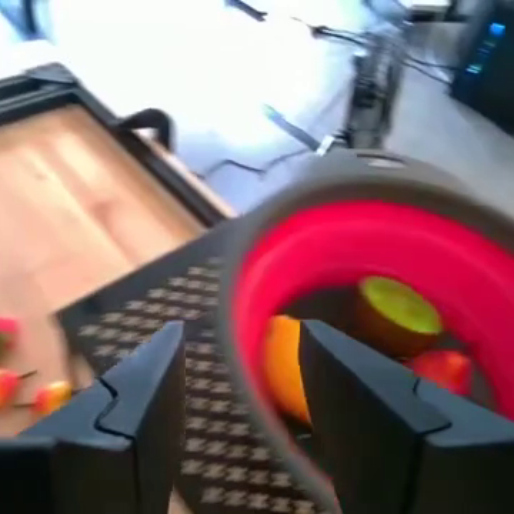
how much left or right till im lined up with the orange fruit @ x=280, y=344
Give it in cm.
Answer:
Right 2.7 centimetres
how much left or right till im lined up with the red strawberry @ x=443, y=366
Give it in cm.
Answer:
Right 11.5 centimetres
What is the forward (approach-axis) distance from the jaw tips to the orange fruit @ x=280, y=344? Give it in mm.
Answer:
110 millimetres
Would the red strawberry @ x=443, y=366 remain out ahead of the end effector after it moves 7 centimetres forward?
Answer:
Yes
